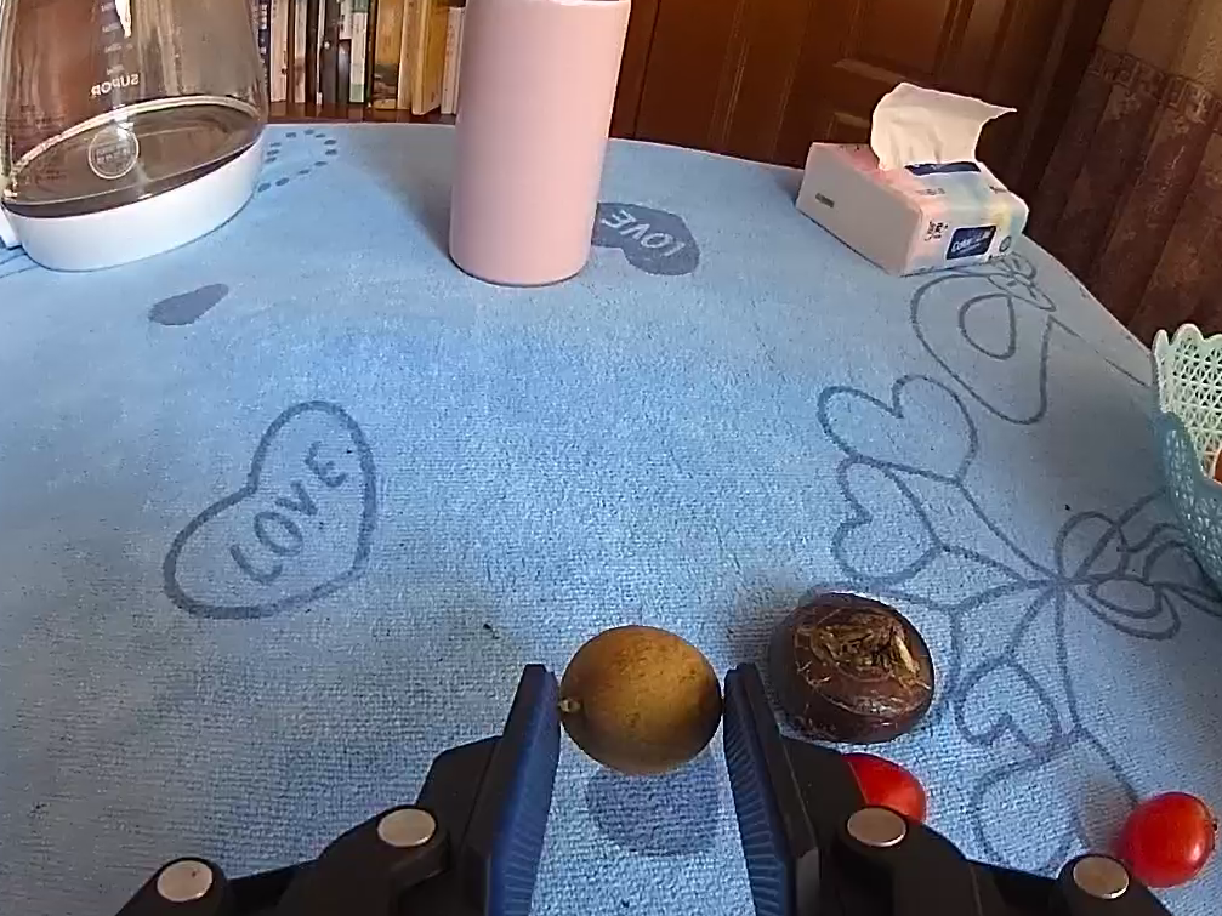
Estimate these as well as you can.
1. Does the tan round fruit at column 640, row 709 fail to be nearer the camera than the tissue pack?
No
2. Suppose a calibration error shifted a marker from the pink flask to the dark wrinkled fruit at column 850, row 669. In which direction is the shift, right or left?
Right
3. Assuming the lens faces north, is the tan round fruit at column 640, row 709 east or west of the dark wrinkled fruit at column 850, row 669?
West
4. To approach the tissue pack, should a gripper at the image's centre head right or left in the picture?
Right
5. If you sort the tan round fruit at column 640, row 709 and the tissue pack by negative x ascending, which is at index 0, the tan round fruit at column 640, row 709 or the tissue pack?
The tissue pack
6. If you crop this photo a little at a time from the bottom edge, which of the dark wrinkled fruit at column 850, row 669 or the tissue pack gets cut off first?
The dark wrinkled fruit
